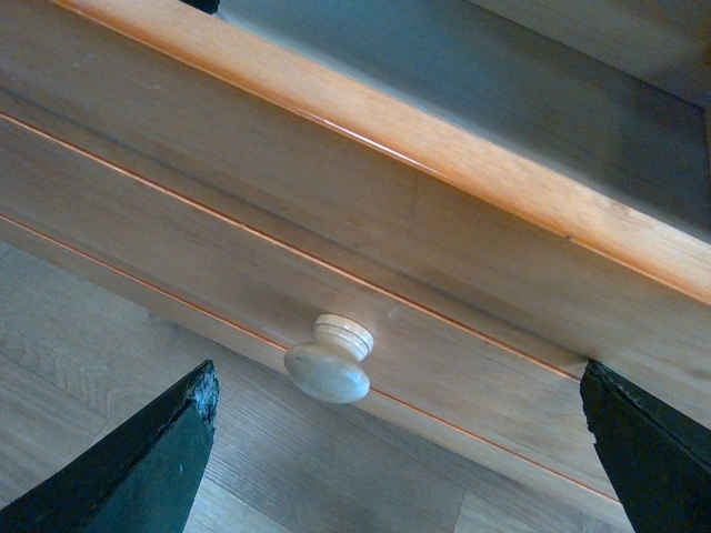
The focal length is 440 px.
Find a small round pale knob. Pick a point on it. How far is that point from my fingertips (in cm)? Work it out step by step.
Where the fingertips would meet: at (391, 371), depth ≈ 10.0 cm
Small round pale knob: at (324, 369), depth ≈ 10.7 cm
Ahead = object depth - fingertip depth = 10.7 - 10.0 = 0.7 cm
Right of the fingertips ≈ -1.5 cm
Down from the fingertips ≈ 0.1 cm
Distance = sqrt(ahead^2 + right^2 + down^2) = sqrt(0.7^2 + (-1.5)^2 + 0.1^2) = 1.7 cm
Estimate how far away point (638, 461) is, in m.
0.08
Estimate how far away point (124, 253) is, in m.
0.14
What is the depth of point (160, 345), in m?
0.43
